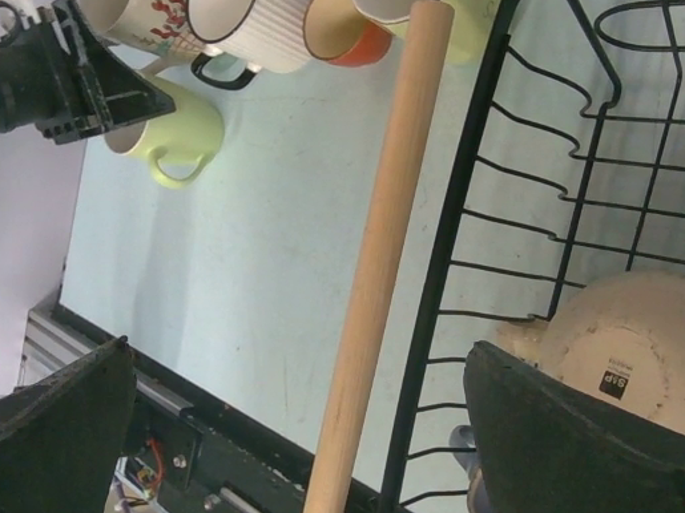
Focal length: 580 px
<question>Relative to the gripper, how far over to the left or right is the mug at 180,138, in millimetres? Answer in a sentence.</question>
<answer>Measured sideways from the fingers, the position of the mug at 180,138 is 117 millimetres to the left.</answer>
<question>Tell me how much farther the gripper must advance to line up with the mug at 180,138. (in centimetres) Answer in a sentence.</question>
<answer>The approach depth from the fingertips to the mug at 180,138 is about 38 centimetres.</answer>
